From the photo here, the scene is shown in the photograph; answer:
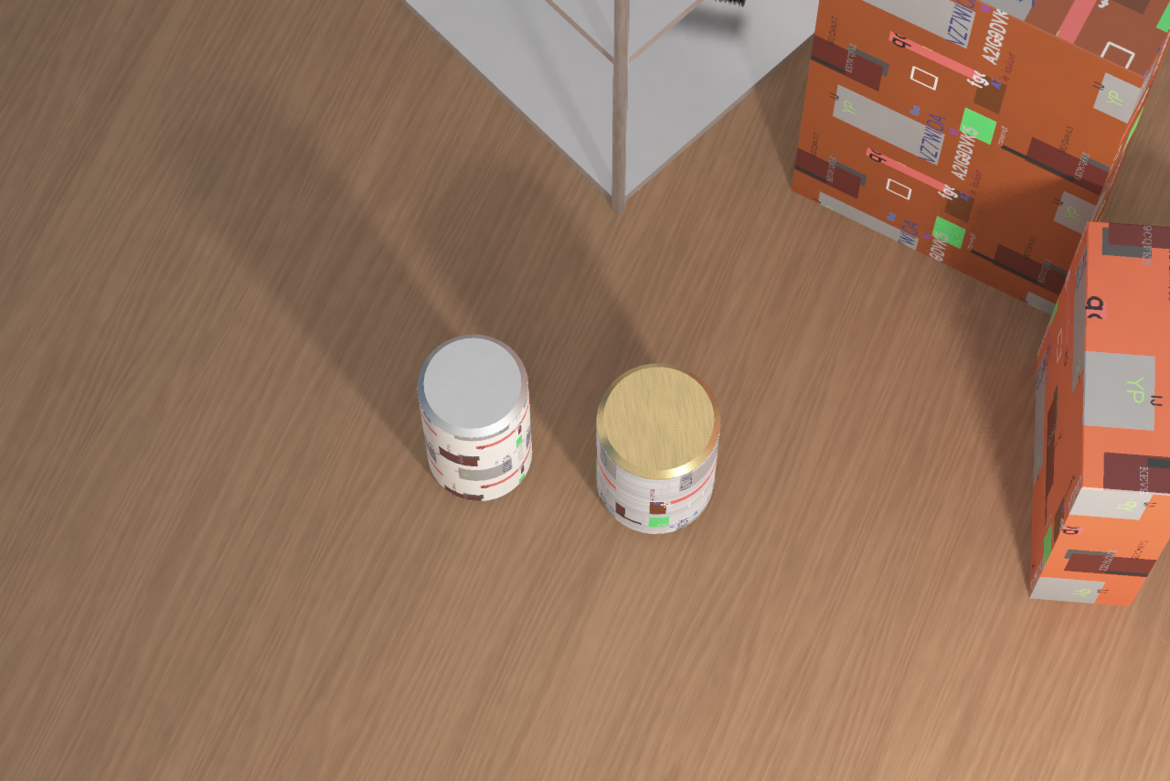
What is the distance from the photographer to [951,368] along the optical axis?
6.040 ft

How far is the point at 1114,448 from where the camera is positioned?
1.60 metres

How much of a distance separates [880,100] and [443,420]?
0.32 metres

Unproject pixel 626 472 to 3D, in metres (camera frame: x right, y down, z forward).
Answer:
(0.025, 0.049, 1.706)

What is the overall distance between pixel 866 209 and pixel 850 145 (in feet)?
0.25

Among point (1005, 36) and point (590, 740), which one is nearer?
point (1005, 36)

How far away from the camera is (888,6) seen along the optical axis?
1.62m

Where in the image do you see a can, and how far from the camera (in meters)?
(656, 448), 1.704 meters

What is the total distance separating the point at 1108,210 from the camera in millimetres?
1881

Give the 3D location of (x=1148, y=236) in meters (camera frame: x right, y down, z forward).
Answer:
(0.323, -0.088, 1.650)

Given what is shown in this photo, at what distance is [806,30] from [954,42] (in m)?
0.32

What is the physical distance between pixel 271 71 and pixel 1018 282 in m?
0.51

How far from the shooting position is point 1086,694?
69.37 inches

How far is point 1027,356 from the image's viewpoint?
1.84 m

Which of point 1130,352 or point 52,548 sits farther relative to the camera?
point 52,548

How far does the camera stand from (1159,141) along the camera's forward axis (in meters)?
1.90

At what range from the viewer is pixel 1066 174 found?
1682 millimetres

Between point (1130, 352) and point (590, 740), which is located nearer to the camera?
point (1130, 352)
